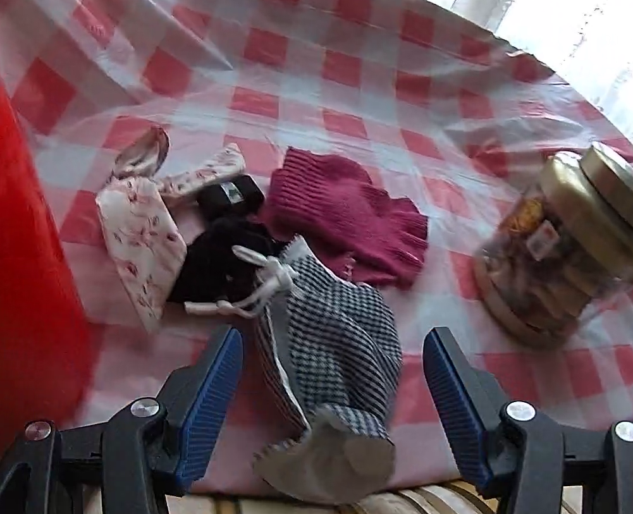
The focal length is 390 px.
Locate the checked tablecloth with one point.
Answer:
[338,59]

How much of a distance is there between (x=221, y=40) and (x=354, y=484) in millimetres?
506

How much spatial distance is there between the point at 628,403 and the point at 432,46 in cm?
58.0

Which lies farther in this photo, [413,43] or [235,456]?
[413,43]

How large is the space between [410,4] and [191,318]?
0.568 metres

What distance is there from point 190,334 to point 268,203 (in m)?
0.129

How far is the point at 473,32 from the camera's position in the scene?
0.548m

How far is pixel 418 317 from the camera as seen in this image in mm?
301

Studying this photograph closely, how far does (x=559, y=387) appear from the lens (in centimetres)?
29.8

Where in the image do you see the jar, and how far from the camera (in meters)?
[568,245], 0.260 meters

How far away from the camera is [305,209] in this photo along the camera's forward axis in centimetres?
30.2

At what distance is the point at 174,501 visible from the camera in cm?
16.4

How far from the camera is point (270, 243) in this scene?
244 mm

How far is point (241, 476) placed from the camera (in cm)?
18.8

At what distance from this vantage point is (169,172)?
1.027 feet

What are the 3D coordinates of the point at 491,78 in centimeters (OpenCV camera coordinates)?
(29.4, -29.6, 55.8)

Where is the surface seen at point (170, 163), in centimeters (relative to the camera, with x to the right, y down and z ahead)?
(-13.0, -8.1, 32.0)

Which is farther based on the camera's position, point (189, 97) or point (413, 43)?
point (413, 43)

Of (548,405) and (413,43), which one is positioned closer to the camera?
(548,405)
